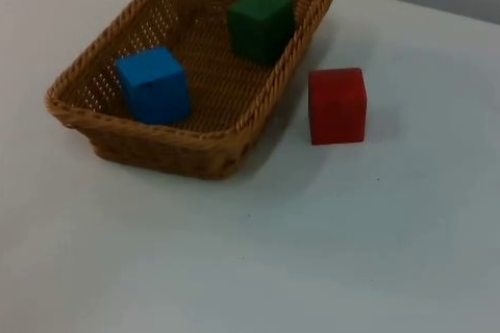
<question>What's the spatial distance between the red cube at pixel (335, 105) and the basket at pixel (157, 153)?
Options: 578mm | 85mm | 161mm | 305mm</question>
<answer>161mm</answer>
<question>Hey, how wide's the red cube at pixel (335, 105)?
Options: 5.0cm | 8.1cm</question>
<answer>5.0cm</answer>
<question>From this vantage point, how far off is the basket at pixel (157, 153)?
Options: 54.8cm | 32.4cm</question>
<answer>54.8cm</answer>
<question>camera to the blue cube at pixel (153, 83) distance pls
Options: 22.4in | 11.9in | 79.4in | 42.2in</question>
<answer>22.4in</answer>
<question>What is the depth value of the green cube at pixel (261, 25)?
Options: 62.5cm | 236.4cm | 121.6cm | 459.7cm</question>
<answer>62.5cm</answer>
